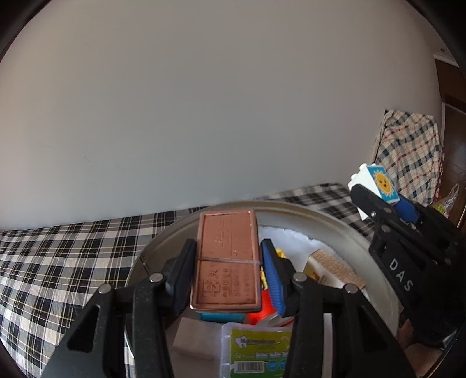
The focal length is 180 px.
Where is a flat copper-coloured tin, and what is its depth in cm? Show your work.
Position in the image: (225, 261)
Endpoints: (196, 261), (260, 261)
Apparent size = 260 - 196 = 64 px
True size ~ 3.9 cm
Distance from the camera = focal length * true size / apparent size = 180 * 3.9 / 64 = 11.0 cm
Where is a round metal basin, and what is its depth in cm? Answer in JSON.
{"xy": [365, 259], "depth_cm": 16.1}
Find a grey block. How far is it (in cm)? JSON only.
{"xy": [195, 337], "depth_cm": 11.4}
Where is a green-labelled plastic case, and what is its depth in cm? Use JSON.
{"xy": [259, 346], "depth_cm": 9.3}
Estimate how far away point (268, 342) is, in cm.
9.7
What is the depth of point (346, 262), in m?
0.19
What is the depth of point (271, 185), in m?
0.39
